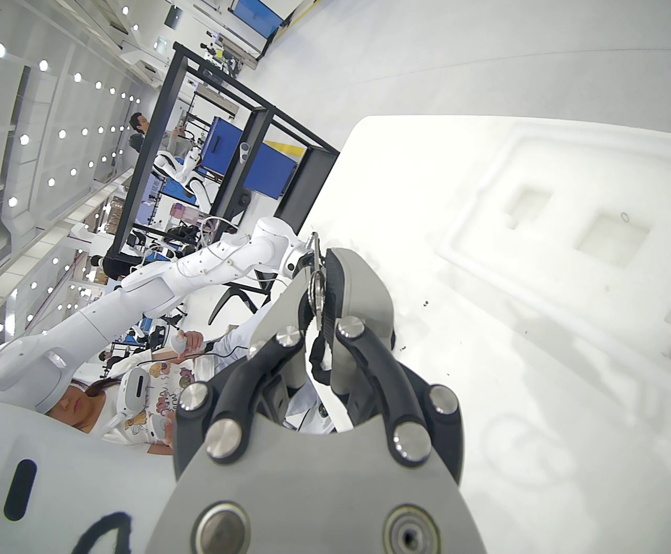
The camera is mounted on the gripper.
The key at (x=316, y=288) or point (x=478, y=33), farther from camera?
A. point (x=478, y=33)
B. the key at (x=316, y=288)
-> A
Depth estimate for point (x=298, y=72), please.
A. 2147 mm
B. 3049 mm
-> B
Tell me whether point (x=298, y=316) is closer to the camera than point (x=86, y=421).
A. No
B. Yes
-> B
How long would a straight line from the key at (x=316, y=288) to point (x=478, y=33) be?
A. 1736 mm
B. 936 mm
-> A
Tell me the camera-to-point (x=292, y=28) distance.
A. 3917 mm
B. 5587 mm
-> A
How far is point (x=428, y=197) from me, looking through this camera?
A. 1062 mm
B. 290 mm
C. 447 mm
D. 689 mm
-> C
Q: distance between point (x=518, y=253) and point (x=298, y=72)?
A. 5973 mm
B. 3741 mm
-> B
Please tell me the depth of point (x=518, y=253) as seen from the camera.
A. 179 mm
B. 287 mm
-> B
